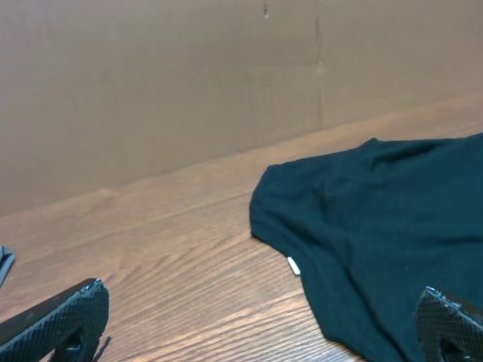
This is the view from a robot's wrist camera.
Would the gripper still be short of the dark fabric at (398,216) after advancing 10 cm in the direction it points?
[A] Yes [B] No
[A]
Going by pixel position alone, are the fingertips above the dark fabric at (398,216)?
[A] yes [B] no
[B]
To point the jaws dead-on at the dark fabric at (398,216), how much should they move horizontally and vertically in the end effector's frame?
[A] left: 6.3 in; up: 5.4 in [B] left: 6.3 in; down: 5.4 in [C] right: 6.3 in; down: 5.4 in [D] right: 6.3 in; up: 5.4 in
[C]
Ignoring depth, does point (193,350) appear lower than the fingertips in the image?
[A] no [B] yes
[B]
